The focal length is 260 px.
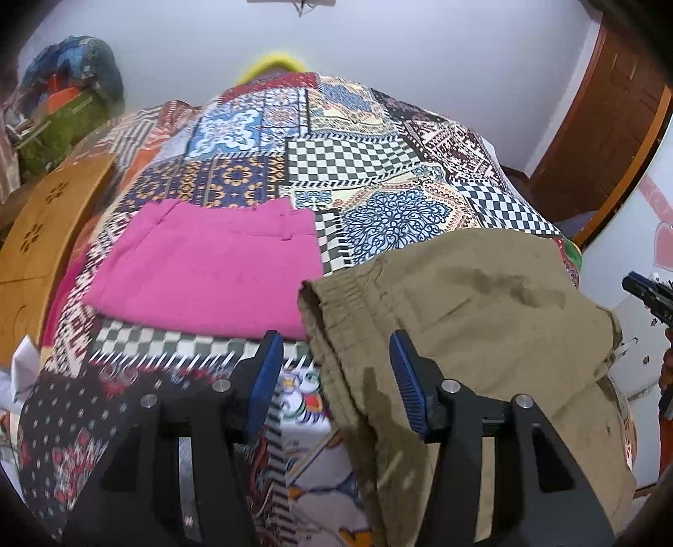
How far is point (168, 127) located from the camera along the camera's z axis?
54.3cm

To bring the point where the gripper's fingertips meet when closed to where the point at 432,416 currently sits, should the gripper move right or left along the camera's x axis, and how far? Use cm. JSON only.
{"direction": "right", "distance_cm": 2.8}

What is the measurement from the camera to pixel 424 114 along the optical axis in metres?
0.483

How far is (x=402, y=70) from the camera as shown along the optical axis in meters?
1.050

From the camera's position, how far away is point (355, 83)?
54.1cm

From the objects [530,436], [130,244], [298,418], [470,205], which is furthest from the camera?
[470,205]

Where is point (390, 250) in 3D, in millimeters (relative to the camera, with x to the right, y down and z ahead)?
(46, -18, 223)

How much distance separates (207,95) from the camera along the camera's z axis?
96.1 centimetres

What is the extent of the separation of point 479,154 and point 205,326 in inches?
21.28

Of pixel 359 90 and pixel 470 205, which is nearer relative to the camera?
pixel 470 205

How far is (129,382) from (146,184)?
12.51 inches

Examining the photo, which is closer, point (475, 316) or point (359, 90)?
point (475, 316)

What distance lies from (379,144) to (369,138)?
22 millimetres

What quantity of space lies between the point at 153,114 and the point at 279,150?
0.579m

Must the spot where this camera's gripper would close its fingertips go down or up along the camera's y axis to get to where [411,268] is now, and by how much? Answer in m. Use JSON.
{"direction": "up", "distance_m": 0.037}

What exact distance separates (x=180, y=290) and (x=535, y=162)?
2510 mm

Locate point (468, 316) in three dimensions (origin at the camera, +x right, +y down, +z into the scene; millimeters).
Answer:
(103, 35, 185)

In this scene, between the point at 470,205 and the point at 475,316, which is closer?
the point at 475,316

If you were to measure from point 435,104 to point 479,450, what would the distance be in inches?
66.50

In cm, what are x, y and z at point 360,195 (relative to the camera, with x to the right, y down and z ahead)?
(3.1, -10.3, 33.8)

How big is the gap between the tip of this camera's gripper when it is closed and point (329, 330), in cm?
4.0

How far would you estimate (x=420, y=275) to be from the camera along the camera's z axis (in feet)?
0.661

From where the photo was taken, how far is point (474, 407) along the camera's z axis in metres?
0.062

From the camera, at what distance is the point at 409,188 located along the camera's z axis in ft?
0.995

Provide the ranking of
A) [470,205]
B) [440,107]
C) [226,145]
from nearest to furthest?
1. [470,205]
2. [226,145]
3. [440,107]

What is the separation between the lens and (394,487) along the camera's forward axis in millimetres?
89

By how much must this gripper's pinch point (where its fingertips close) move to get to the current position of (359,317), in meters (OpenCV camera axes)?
(0.015, -0.003, 0.045)
